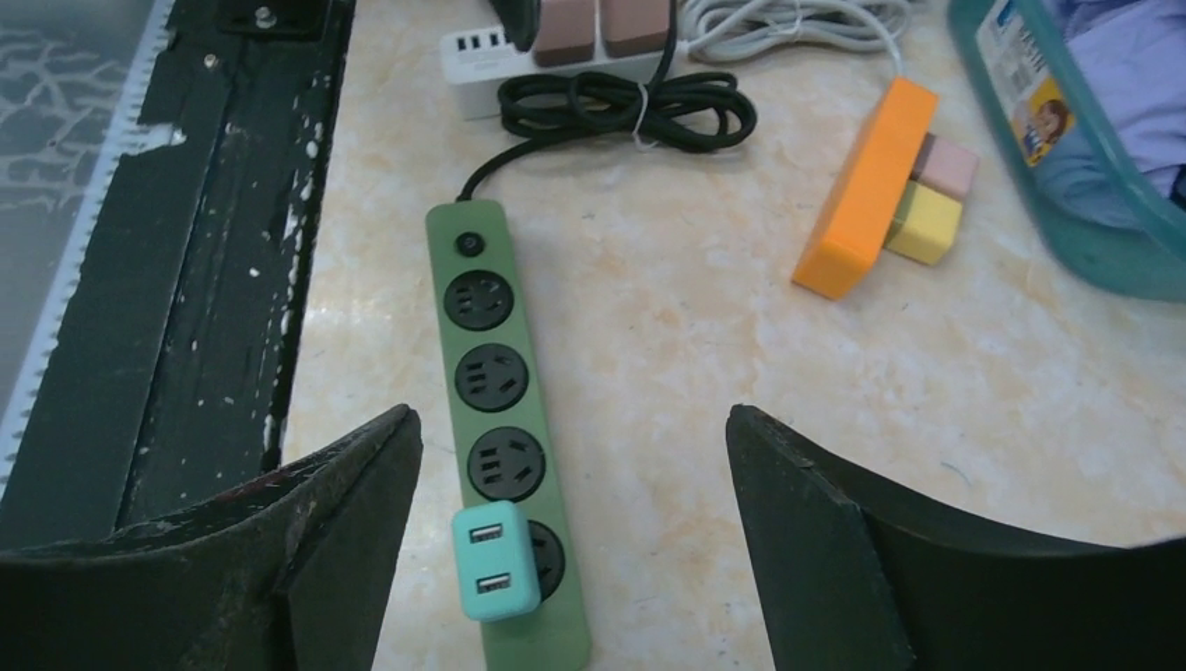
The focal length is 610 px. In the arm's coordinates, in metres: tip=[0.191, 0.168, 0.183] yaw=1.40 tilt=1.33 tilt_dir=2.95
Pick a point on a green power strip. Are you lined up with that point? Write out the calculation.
Green power strip: pixel (533, 642)
Spot straight below the gripper: (548, 523)
Gap right in the picture ≈ -0.005 m
Gap up in the picture ≈ -0.050 m
Picture right, in the arm's axes = (cos(yaw), sin(yaw)) = (cos(1.40), sin(1.40)) = (0.170, 0.985)
Picture up, in the arm's axes = (-sin(yaw), cos(yaw)) = (-0.985, 0.170)
Move = gap right × picture right + gap up × picture up = -0.005 × (0.170, 0.985) + (-0.050) × (-0.985, 0.170) = (0.048, -0.013) m
Target = tip + move = (0.191, 0.168) + (0.048, -0.013) = (0.239, 0.155) m
Length of the move = √(0.048² + (-0.013)²) = 0.050 m
Lined up (within 0.02 m)? 0.050 ≥ 0.02, so no
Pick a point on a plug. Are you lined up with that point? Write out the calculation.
Plug: pixel (491, 531)
Spot straight below the gripper: (548, 523)
Gap right in the picture ≈ -0.023 m
Gap up in the picture ≈ -0.011 m
Picture right, in the arm's axes = (cos(yaw), sin(yaw)) = (cos(1.40), sin(1.40)) = (0.170, 0.985)
Picture up, in the arm's axes = (-sin(yaw), cos(yaw)) = (-0.985, 0.170)
Move = gap right × picture right + gap up × picture up = -0.023 × (0.170, 0.985) + (-0.011) × (-0.985, 0.170) = (0.007, -0.025) m
Target = tip + move = (0.191, 0.168) + (0.007, -0.025) = (0.198, 0.143) m
Length of the move = √(0.007² + (-0.025)²) = 0.026 m
Lined up (within 0.02 m)? 0.026 ≥ 0.02, so no
